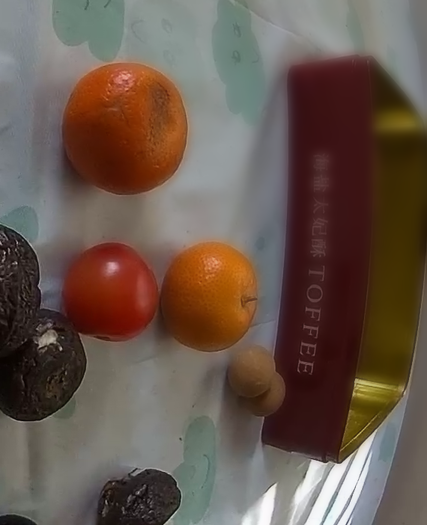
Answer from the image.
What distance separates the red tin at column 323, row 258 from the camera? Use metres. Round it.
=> 0.24m
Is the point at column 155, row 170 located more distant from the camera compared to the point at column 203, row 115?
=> no
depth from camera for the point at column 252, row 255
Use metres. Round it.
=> 0.24m
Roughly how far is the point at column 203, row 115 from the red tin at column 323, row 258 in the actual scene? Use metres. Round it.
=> 0.10m
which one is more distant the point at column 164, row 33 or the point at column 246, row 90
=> the point at column 246, row 90
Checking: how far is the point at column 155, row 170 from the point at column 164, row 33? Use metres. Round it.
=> 0.08m
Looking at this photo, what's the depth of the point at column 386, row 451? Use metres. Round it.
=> 0.58m
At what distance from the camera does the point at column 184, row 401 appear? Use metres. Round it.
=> 0.20m
